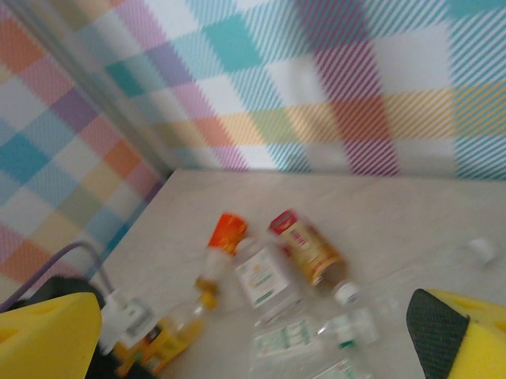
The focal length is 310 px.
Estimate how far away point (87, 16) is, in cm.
62.1
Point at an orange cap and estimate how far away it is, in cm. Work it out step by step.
Location: (231, 228)
Endpoints: (222, 249), (237, 215)
Apparent span = √((237 - 222)² + (249 - 215)²) = 37 px
Actual span ≈ 7.1 cm
Depth = focal length × actual span / apparent span = 310 × 7.1 / 37 = 59.5 cm
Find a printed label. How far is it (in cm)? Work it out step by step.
Location: (262, 280)
Endpoints: (244, 289), (276, 267)
Apparent span = √((276 - 244)² + (289 - 267)²) = 39 px
Actual span ≈ 6.0 cm
Depth = focal length × actual span / apparent span = 310 × 6.0 / 39 = 47.7 cm
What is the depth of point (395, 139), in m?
0.509
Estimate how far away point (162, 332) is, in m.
0.484
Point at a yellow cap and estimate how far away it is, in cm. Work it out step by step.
Location: (208, 299)
Endpoints: (201, 293), (215, 307)
Apparent span = √((215 - 201)² + (307 - 293)²) = 20 px
Actual span ≈ 3.3 cm
Depth = focal length × actual span / apparent span = 310 × 3.3 / 20 = 51.1 cm
